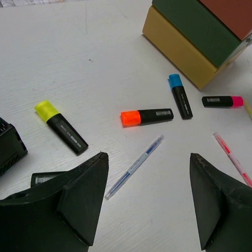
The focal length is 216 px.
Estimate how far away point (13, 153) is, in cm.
28.9
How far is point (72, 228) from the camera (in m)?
0.09
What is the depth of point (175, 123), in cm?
44.0
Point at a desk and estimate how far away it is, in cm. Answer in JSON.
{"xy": [149, 66], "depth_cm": 48.2}
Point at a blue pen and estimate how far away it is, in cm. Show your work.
Location: (135, 165)
Edges: (105, 198), (163, 135)
Apparent span = sqrt((163 - 105)**2 + (198 - 135)**2) = 86 px
Actual span ~ 15.5 cm
Distance from the camera = focal length * actual span / apparent span = 216 * 15.5 / 86 = 38.9 cm
